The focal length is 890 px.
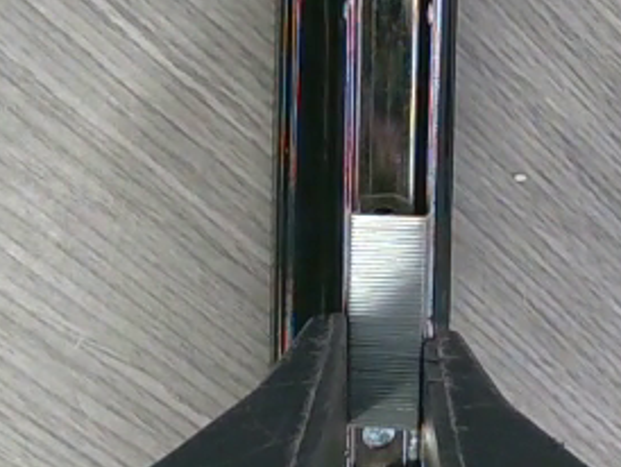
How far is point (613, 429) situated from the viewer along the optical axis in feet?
0.642

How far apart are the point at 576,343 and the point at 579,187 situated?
0.035 meters

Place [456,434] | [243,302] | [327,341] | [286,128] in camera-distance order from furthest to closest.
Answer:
[243,302]
[286,128]
[327,341]
[456,434]

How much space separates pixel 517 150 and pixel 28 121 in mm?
96

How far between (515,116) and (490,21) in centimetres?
2.0

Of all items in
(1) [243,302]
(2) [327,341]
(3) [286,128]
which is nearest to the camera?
(2) [327,341]

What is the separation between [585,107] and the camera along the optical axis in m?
0.180

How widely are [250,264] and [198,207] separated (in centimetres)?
1.5

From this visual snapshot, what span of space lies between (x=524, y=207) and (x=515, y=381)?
0.127 ft

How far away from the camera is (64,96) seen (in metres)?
0.171

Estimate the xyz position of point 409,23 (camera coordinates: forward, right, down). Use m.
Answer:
(0.139, 0.016, -0.033)

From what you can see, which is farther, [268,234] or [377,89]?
[268,234]

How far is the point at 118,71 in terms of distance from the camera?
0.170 metres

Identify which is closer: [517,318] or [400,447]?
[400,447]

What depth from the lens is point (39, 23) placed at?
168mm

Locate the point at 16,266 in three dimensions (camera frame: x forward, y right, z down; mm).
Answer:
(176, -56, 6)

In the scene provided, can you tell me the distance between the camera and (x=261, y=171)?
0.177 metres

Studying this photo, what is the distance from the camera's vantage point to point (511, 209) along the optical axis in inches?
7.20

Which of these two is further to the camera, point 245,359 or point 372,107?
point 245,359

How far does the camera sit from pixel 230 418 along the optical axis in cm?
10.2

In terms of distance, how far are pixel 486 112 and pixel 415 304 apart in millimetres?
56

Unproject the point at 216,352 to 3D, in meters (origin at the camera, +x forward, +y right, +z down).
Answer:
(0.183, -0.019, 0.024)

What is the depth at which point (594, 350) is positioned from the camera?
19.1 cm
